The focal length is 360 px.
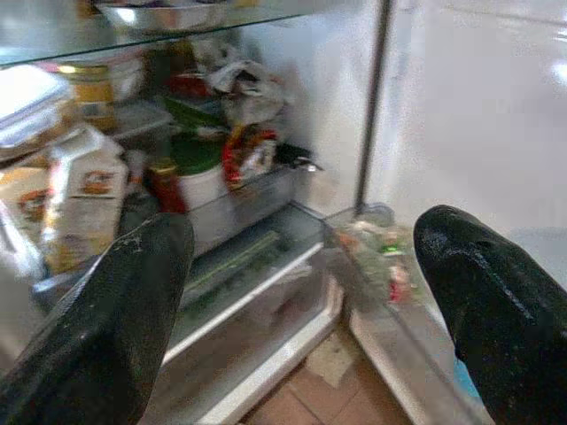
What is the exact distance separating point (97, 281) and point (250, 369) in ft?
2.503

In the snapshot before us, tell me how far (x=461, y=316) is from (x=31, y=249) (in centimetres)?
58.9

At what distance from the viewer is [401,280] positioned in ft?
1.692

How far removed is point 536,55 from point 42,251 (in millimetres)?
642

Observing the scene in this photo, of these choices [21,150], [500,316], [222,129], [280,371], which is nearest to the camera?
[500,316]

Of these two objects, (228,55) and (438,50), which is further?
(228,55)

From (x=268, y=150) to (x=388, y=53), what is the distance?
0.254 m

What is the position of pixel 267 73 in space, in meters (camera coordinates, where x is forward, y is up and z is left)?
(0.620, 0.237, 0.032)

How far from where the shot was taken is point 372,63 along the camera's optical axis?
53.1 cm

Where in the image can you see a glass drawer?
(238, 257)

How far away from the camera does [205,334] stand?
1.850 feet

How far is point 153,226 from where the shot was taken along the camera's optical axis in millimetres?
85

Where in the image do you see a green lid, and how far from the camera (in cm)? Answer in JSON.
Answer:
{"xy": [197, 169], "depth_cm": 58.8}

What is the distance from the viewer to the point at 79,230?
479 millimetres

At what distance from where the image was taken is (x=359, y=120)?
1.938ft

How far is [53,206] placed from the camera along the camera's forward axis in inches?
18.21

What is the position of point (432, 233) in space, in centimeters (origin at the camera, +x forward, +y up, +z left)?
(9.2, -0.6, -3.7)

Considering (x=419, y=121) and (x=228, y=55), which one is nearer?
(x=419, y=121)

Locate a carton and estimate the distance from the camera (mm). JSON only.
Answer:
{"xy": [84, 198], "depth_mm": 465}

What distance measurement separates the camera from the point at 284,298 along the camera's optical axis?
705 millimetres
